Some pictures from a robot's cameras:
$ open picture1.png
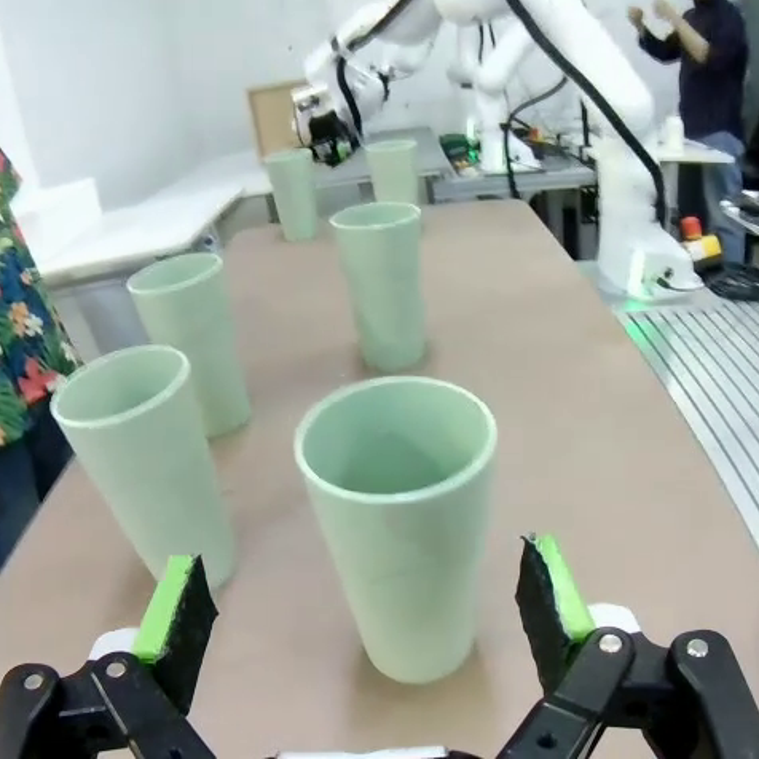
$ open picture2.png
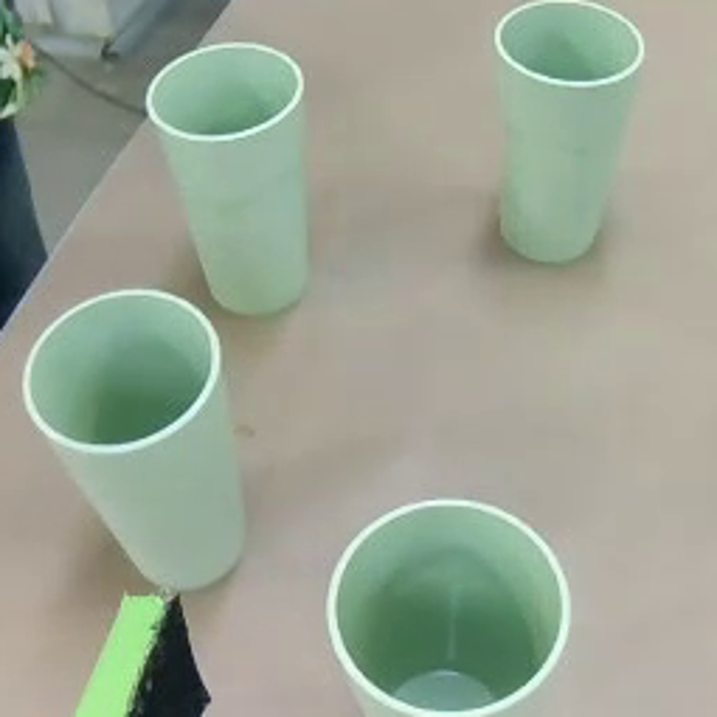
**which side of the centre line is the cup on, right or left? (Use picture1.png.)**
Left

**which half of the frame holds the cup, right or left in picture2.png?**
Left

